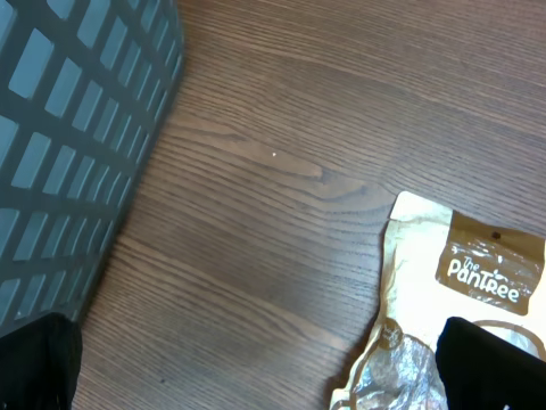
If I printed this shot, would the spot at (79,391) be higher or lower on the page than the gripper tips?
Lower.
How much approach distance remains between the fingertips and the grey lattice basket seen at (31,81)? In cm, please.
8.6 centimetres.
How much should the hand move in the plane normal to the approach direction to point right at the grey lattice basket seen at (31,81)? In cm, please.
8.9 centimetres to the left and 5.2 centimetres up.
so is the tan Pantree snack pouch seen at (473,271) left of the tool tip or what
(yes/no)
No.
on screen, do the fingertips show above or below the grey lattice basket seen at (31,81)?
Below.
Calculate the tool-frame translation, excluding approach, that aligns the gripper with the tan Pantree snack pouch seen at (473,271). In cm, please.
16.6 centimetres to the right and 9.2 centimetres down.
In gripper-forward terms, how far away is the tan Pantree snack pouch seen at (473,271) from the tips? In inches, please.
6.1 inches.
